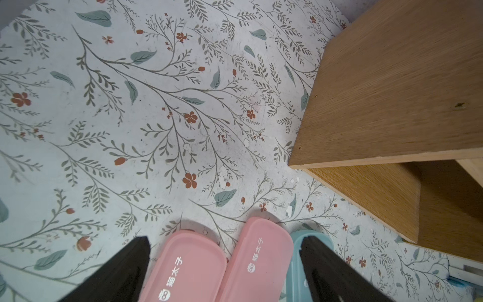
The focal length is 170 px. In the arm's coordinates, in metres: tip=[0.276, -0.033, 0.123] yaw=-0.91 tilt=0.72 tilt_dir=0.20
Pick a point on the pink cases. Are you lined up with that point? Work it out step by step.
Pink cases: at (188, 267)
Where the gripper would land if it went straight down: (195, 210)
Error right in the picture ≈ -0.009 m
Error up in the picture ≈ -0.050 m
Picture right, in the arm's axes = (cos(yaw), sin(yaw)) = (cos(-0.91), sin(-0.91)) = (0.614, -0.790)
Picture up, in the arm's axes = (-sin(yaw), cos(yaw)) = (0.790, 0.614)
Move = error right × picture right + error up × picture up = -0.009 × (0.614, -0.790) + (-0.050) × (0.790, 0.614) = (-0.045, -0.024) m
New position = tip + move = (0.276, -0.033) + (-0.045, -0.024) = (0.231, -0.057) m
Length of the move = √((-0.045)² + (-0.024)²) = 0.051 m
Lined up (within 0.02 m)? 0.051 ≥ 0.02, so no
